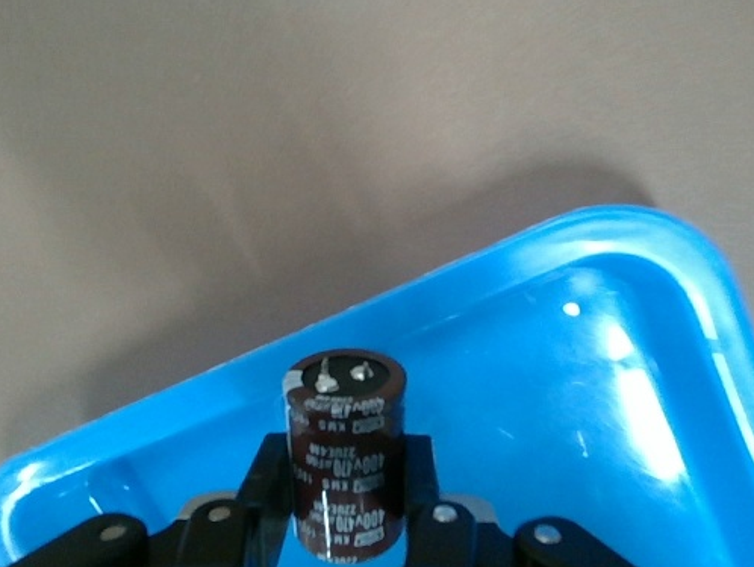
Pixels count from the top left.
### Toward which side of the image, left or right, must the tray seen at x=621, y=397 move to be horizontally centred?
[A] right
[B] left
[B] left

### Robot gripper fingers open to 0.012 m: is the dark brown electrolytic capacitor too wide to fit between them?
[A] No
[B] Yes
[B] Yes

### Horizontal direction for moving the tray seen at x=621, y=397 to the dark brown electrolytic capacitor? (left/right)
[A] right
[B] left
[B] left

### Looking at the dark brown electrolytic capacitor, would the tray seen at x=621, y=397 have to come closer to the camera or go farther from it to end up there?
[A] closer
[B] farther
[A] closer

